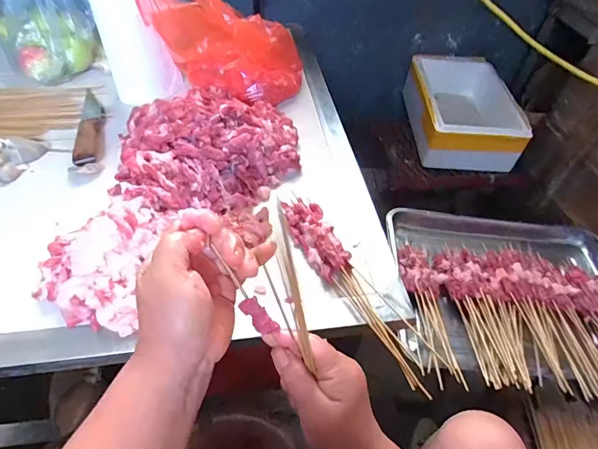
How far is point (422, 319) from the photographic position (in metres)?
0.637

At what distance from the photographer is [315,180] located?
1.946ft

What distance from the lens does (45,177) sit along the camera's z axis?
56.9 centimetres

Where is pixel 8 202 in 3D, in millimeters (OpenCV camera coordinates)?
(-401, -31, 534)

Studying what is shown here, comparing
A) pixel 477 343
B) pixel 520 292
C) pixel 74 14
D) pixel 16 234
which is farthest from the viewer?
pixel 74 14

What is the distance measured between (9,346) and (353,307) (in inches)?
14.69

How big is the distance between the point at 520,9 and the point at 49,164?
1.257 meters

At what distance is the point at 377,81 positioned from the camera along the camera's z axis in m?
1.157

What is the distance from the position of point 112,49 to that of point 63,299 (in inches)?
17.42

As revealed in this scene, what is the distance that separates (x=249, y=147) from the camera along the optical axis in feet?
1.831

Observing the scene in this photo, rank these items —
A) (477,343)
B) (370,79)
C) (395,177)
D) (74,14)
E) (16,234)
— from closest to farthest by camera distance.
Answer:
(16,234) → (477,343) → (74,14) → (395,177) → (370,79)

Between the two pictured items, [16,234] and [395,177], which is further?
[395,177]

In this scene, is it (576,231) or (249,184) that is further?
(576,231)

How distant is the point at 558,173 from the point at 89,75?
3.542 ft

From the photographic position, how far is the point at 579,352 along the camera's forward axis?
1.959 feet

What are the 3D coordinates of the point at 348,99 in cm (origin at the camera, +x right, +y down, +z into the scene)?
(15.5, -39.4, 121.3)

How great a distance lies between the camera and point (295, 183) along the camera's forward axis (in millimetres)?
591

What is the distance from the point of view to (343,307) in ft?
1.496

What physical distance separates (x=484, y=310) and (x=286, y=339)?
1.441 feet

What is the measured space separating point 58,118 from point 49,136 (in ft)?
0.216

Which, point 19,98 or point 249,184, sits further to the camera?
point 19,98

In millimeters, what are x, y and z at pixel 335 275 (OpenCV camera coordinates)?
(44, 62, 470)

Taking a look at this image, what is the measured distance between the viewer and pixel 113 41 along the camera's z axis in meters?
0.637
